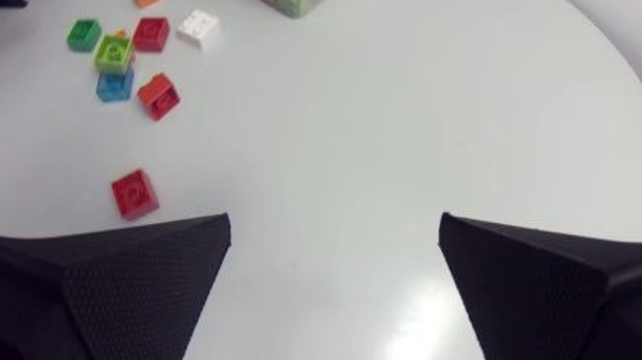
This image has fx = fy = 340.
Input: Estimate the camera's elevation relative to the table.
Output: 28.2 cm
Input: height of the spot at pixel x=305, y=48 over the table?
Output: 0.0 cm
